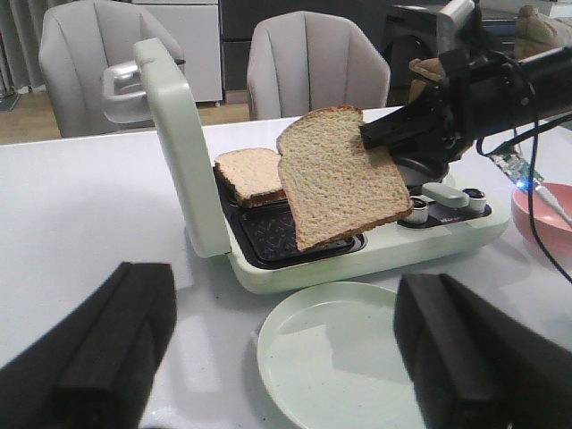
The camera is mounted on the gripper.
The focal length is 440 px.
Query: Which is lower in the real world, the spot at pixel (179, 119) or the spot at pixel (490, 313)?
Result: the spot at pixel (179, 119)
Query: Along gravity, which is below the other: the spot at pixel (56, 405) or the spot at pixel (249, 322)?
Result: the spot at pixel (249, 322)
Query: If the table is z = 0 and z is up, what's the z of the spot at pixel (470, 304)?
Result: 268 millimeters
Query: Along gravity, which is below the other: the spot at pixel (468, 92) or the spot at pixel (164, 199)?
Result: the spot at pixel (164, 199)
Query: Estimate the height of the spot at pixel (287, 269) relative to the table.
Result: 59 millimeters
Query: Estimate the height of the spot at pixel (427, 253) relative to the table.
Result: 35 millimeters
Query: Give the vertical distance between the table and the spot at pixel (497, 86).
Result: 240 millimeters
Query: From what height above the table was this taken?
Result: 332 millimeters
